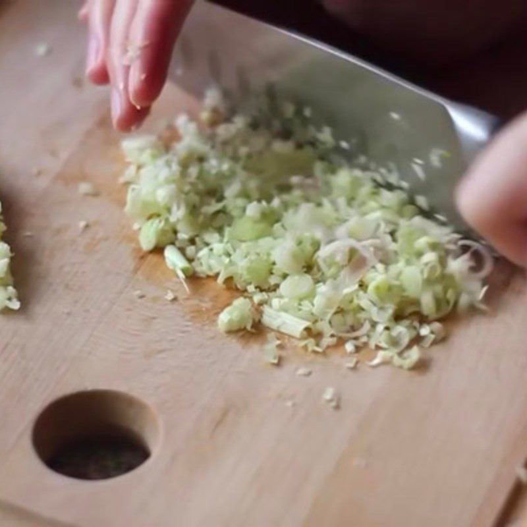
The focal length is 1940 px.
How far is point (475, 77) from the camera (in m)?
0.746
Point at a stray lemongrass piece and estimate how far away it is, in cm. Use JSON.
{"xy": [284, 322], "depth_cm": 68.7}
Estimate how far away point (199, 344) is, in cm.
68.2
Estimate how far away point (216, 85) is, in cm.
76.8
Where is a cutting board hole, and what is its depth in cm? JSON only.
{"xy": [95, 435], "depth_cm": 67.9}
